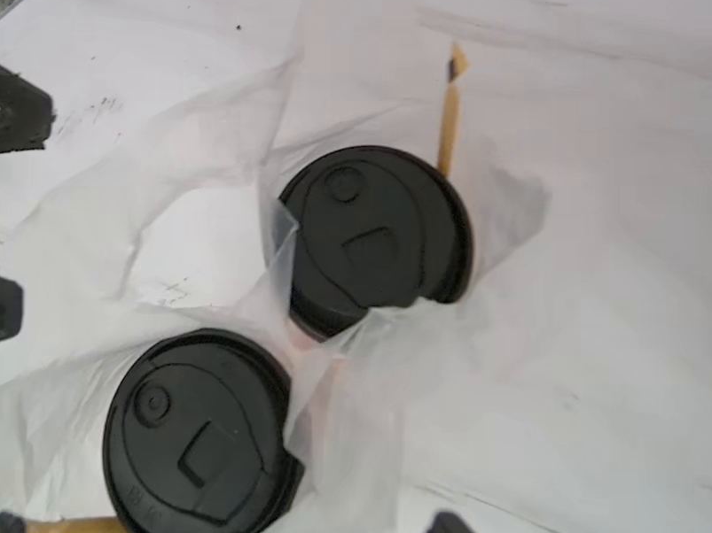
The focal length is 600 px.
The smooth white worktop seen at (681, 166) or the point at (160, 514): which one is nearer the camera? the point at (160, 514)
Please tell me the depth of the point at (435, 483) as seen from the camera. 400 millimeters
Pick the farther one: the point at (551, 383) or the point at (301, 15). the point at (301, 15)
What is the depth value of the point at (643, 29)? 482 millimeters
